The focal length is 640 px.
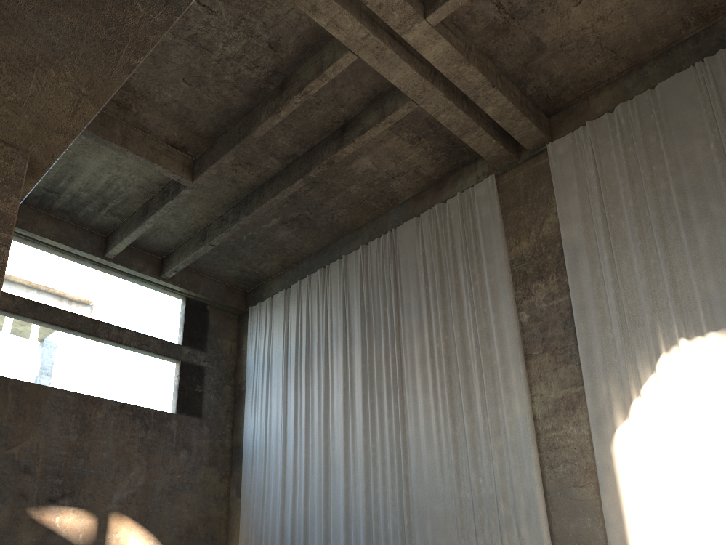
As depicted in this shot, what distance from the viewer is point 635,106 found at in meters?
10.7

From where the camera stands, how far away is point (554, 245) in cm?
1103

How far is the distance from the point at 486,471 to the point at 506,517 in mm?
819

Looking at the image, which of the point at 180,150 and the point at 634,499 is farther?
the point at 180,150

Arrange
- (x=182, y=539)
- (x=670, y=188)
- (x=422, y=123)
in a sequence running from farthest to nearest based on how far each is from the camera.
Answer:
(x=182, y=539), (x=422, y=123), (x=670, y=188)

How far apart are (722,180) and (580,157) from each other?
2.44 meters

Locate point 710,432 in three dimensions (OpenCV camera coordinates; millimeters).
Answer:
(4498, 2065, 8082)

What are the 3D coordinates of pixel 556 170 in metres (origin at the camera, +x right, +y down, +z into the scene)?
(3.33, -1.73, 11.36)

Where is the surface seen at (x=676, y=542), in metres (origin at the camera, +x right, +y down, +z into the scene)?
(4.02, 3.44, 7.81)

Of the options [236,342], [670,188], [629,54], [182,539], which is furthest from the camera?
[236,342]

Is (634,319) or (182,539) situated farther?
(182,539)

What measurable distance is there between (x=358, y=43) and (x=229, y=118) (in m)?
3.13

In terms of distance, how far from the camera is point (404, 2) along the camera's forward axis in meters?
9.35

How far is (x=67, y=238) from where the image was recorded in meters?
14.3

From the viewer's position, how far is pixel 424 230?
13.2 metres

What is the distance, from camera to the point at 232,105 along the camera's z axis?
458 inches

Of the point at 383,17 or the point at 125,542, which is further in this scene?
the point at 125,542

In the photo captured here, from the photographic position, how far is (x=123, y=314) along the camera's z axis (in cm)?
4019

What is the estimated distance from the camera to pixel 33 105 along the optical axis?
3.92m

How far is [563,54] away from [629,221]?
9.79ft

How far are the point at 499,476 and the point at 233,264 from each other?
9095 mm

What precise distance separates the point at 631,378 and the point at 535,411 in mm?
1674

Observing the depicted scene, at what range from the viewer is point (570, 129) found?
11687mm
